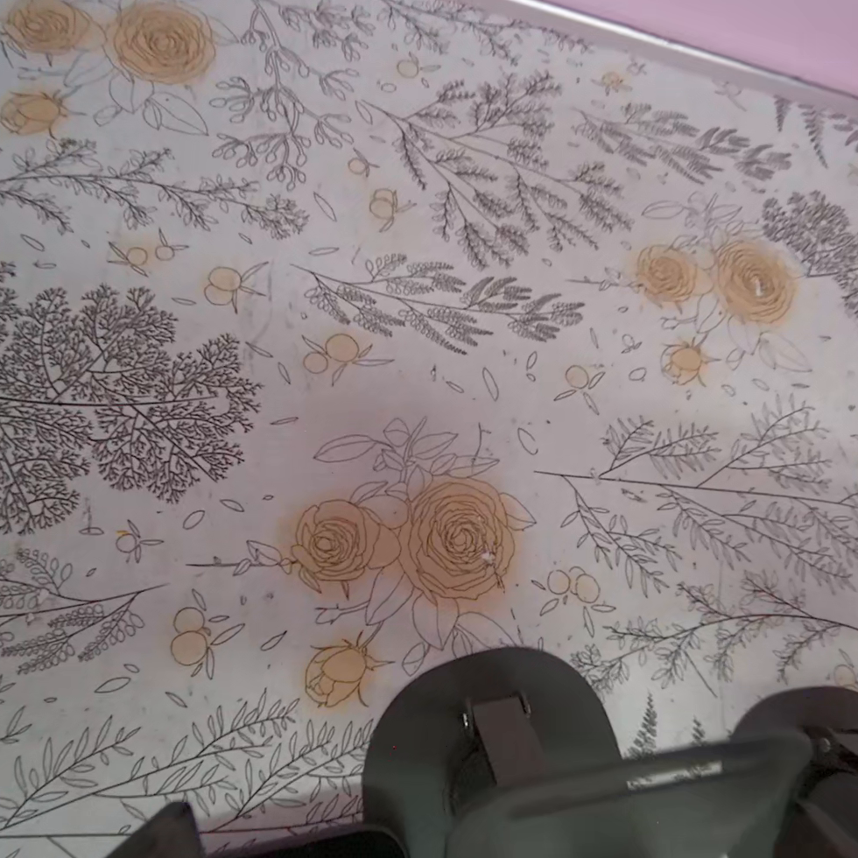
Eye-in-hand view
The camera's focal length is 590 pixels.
Q: How far does the arm still need to advance before the fingertips are even with the stand @ column 411, row 767 (inches)?
A: 2.6 inches
Q: State whether the stand @ column 411, row 767 appears left or right of the gripper.
A: Left
